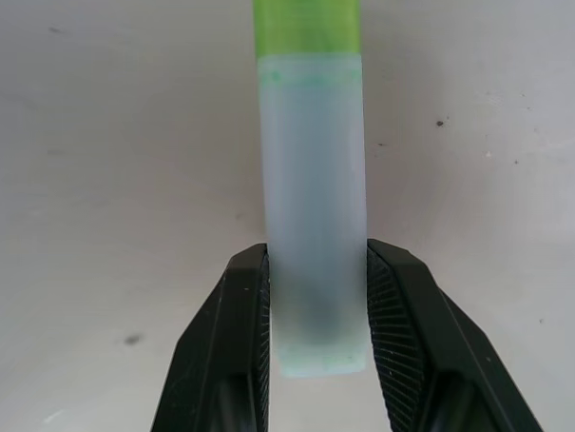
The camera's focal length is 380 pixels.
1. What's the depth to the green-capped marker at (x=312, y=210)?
Somewhere near 0.082m.
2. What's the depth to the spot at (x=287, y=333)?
Somewhere near 0.089m.
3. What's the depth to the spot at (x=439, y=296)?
Somewhere near 0.068m.
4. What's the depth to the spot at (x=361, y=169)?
Somewhere near 0.086m.
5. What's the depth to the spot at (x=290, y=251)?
Somewhere near 0.085m.
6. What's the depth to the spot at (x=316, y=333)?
Somewhere near 0.088m.
